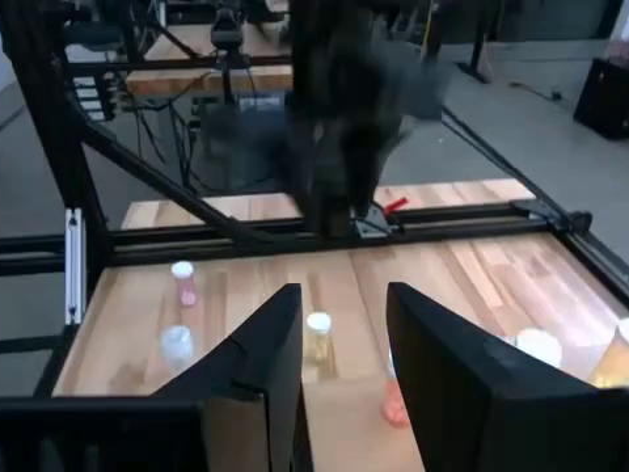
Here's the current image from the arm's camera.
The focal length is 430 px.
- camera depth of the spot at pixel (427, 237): 69.5 cm
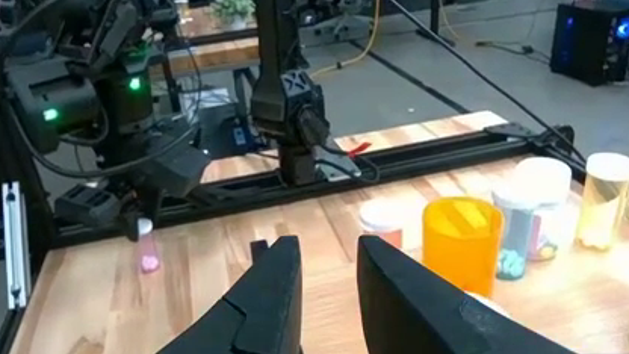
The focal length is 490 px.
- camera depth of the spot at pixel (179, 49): 154.7 cm
